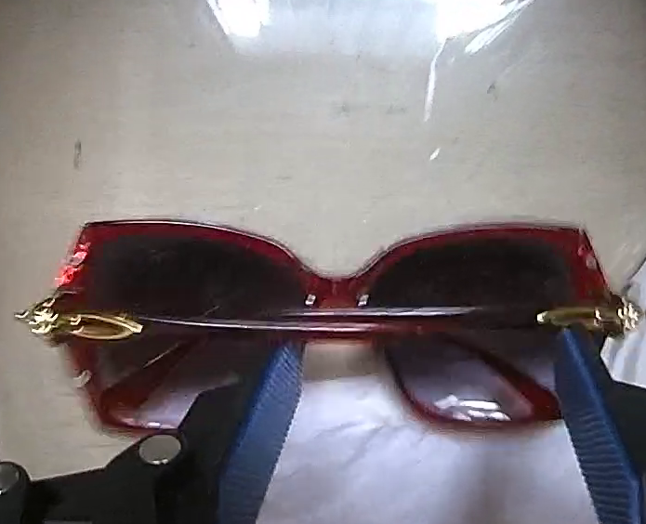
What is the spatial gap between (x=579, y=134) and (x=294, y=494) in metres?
0.137

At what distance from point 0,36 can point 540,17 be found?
6.65 inches

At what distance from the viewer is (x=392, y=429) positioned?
159 mm

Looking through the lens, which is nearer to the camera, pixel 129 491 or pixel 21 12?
pixel 129 491

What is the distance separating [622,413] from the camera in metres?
0.085

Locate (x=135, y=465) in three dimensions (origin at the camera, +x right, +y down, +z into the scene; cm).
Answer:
(-2.9, 3.1, 8.1)

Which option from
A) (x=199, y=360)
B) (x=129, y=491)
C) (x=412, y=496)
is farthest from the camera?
(x=412, y=496)

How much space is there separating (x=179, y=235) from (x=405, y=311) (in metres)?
0.057

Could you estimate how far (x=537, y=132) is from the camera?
0.512 feet

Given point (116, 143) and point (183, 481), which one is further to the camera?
point (116, 143)

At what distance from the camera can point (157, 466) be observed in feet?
0.265

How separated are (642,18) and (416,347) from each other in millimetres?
129

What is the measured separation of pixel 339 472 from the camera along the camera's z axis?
160 mm

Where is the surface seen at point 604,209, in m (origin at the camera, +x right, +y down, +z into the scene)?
(0.085, -0.015, 0.159)

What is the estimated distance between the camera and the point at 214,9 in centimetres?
15.0

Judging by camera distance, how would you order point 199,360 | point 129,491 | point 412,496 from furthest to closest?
point 412,496 > point 199,360 > point 129,491

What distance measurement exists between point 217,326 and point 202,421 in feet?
0.130

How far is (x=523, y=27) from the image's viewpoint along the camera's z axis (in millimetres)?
153

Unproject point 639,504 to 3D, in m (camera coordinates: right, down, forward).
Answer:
(0.042, 0.036, 0.067)

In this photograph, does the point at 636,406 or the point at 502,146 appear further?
the point at 502,146

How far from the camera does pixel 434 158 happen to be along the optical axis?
0.511ft

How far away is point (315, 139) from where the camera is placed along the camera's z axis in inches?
6.07

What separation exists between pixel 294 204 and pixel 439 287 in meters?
0.045
